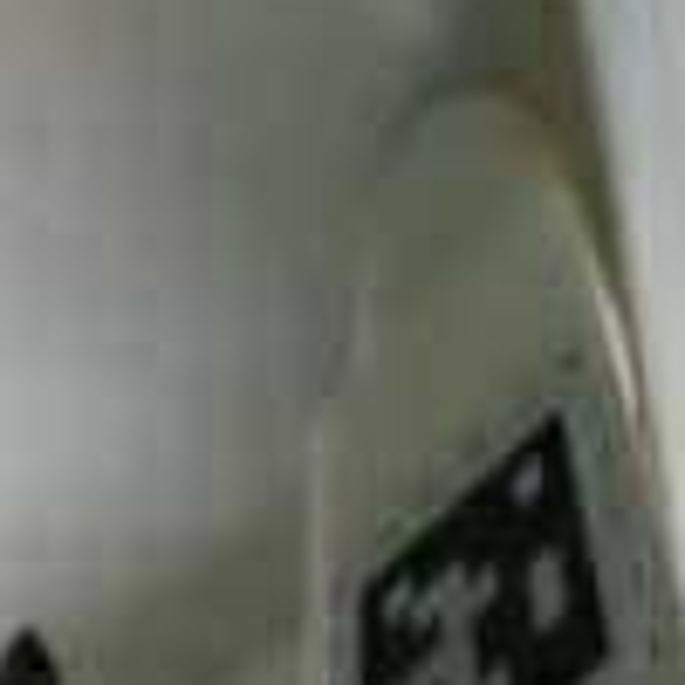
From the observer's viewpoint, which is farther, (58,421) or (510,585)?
(58,421)

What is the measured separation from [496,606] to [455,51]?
0.207 ft

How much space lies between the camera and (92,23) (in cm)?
14.1

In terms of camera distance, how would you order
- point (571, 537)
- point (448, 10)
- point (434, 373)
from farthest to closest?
point (448, 10) → point (434, 373) → point (571, 537)

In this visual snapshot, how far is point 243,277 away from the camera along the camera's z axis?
149 mm

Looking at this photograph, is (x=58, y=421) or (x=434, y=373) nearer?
(x=434, y=373)

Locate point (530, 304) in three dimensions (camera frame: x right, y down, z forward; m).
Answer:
(0.019, -0.002, 0.106)

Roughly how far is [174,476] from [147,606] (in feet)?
0.041

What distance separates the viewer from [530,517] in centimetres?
9.1

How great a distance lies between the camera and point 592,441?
3.60 inches

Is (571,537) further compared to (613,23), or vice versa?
(613,23)

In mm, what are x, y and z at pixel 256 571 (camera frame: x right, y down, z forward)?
(-12, 18, 159)

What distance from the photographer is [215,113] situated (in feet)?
0.472

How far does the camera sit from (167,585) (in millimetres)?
160

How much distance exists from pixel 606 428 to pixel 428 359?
0.024 m

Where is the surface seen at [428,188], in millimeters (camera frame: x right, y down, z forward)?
(11, -11, 133)

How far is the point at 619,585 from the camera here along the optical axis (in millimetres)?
82

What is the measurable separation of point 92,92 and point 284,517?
43 mm

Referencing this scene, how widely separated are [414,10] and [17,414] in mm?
63

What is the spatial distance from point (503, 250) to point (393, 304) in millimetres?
19

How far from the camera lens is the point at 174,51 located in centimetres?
14.2

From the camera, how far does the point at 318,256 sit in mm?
148

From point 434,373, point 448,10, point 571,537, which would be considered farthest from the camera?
point 448,10
